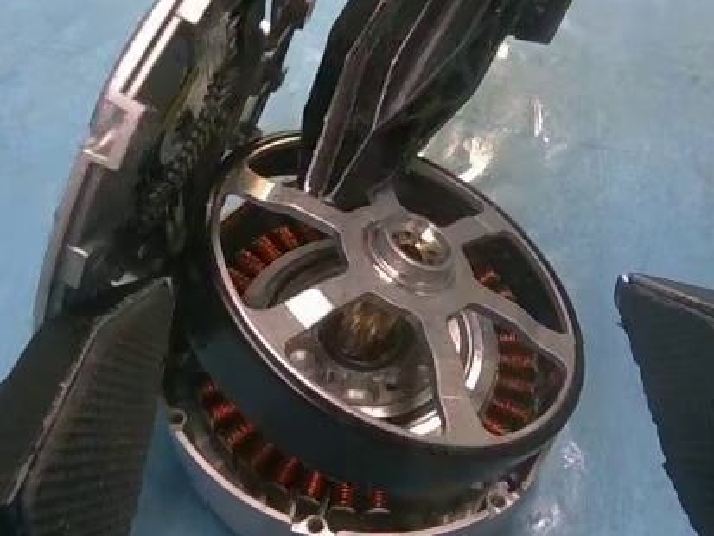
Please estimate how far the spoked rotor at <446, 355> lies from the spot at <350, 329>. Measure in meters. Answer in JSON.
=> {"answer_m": 0.018}
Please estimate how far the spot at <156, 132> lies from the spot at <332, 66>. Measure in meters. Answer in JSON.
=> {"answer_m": 0.055}
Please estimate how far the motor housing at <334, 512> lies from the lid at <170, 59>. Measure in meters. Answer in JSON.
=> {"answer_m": 0.083}
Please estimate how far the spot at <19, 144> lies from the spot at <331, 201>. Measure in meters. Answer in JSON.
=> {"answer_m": 0.145}
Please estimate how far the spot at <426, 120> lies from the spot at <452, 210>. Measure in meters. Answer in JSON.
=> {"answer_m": 0.028}
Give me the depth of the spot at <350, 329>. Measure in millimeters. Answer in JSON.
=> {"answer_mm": 124}
